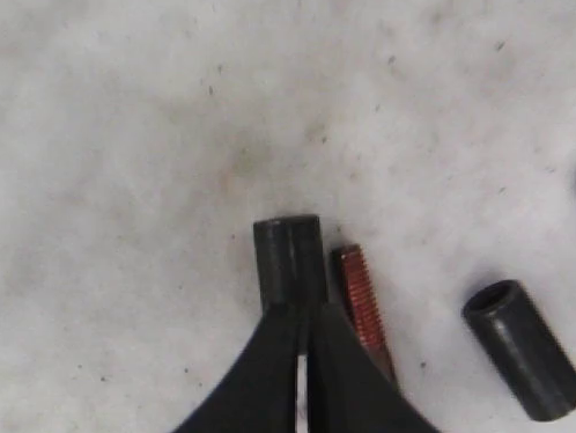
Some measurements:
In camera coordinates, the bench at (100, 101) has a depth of fifteen centimetres.
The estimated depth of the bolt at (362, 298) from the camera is fifteen centimetres.
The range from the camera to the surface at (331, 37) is sixteen centimetres.
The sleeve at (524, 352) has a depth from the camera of fifteen centimetres.
